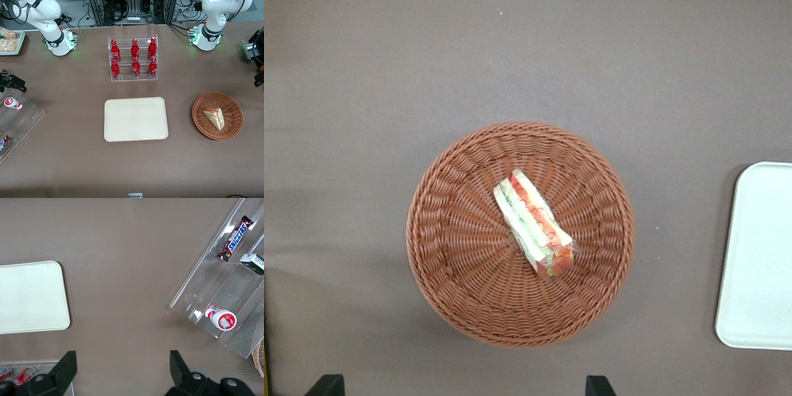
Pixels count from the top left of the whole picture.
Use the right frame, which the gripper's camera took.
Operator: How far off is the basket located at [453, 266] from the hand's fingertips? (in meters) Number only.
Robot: 0.419
